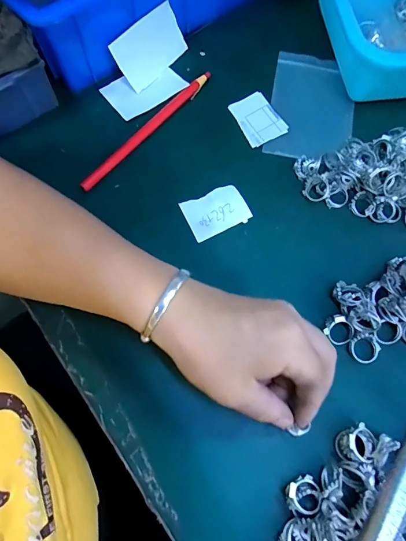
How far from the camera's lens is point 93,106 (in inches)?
13.83

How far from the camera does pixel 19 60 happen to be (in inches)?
11.40

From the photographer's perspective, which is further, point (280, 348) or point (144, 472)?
point (144, 472)

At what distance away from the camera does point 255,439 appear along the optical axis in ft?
0.84

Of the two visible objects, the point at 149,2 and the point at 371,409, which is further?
the point at 149,2

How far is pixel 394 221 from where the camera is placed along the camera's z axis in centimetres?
31.3

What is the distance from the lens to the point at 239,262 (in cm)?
30.1

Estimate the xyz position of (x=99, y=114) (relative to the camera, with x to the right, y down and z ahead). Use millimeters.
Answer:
(-98, -148, 346)

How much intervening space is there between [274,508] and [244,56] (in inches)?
16.43

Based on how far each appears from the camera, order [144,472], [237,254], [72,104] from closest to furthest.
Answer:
[144,472] < [237,254] < [72,104]

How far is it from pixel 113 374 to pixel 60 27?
271 millimetres

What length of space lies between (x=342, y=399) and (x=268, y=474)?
7.4cm

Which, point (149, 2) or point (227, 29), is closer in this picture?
point (149, 2)

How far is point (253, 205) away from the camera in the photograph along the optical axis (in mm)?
319

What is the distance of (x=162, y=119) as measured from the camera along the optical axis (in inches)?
13.49

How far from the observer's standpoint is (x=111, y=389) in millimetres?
266

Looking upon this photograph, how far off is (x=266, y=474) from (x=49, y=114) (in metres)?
0.36

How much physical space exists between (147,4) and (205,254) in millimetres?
227

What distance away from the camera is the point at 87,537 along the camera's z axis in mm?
251

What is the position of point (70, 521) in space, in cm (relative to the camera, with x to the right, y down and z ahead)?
(-8.4, 15.9, 23.3)

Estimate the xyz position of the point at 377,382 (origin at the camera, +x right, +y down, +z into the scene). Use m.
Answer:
(0.128, 0.082, 0.268)

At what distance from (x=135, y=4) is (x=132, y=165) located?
0.13 m

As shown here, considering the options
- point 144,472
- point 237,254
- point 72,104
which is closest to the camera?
point 144,472
